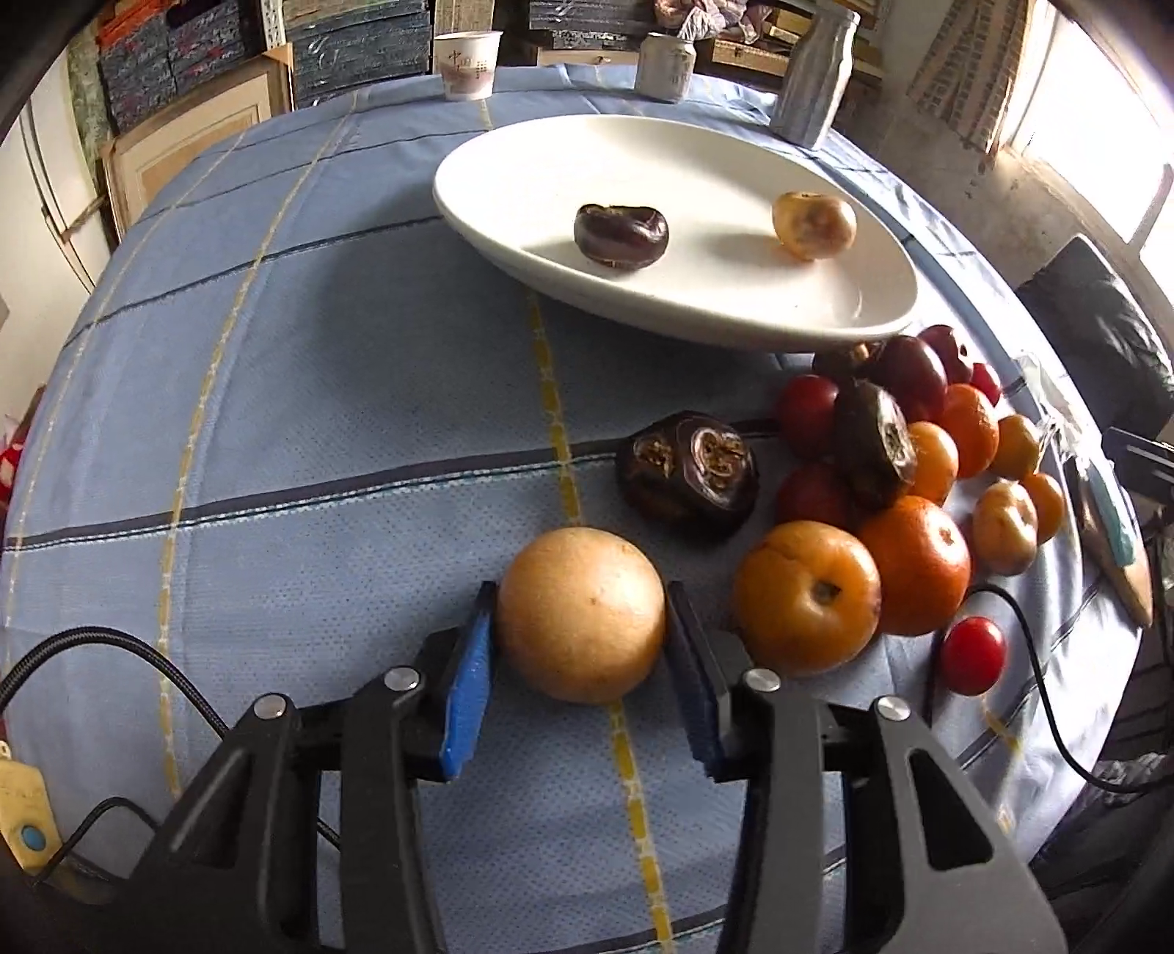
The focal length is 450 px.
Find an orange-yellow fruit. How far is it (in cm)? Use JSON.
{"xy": [808, 606], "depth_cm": 10.2}
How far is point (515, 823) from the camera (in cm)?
9.8
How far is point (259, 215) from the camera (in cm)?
21.8
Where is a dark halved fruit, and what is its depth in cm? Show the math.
Position in the image: (688, 474)
Edges: (623, 440), (755, 503)
Span in pixels = √((755 - 623)² + (503 - 440)²) = 146 px
Physical span ≈ 4.5 cm
Distance from the camera = focal length · physical span / span in pixels = 450 · 4.5 / 146 = 13.9 cm
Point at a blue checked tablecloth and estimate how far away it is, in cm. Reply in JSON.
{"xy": [294, 412], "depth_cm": 15.0}
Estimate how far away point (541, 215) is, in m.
0.200
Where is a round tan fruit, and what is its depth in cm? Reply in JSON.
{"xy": [582, 615], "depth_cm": 9.7}
